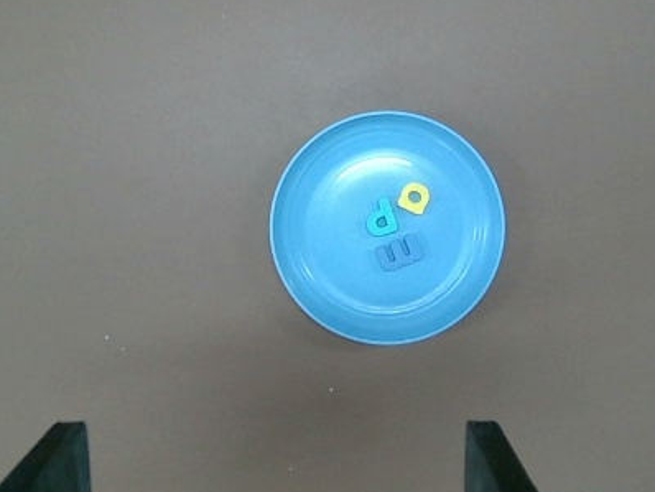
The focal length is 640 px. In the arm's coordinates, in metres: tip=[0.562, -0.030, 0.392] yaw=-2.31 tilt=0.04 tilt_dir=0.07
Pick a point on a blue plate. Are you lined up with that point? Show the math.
Blue plate: pixel (389, 208)
Spot straight below the gripper: (322, 240)
Gap right in the image ~ 0.058 m
Gap up in the image ~ 0.027 m
Image right, in the arm's axes = (cos(yaw), sin(yaw)) = (cos(-2.31), sin(-2.31)) = (-0.674, -0.739)
Image up, in the arm's axes = (-sin(yaw), cos(yaw)) = (0.739, -0.674)
Move = gap right * image right + gap up * image up = 0.058 * (-0.674, -0.739) + 0.027 * (0.739, -0.674) = (-0.019, -0.061) m
Target = tip + move = (0.562, -0.030) + (-0.019, -0.061) = (0.543, -0.091) m
Distance to move = sqrt((-0.019)**2 + (-0.061)**2) = 0.064 m
Lined up (within 0.02 m)? 0.064 >= 0.02, so no
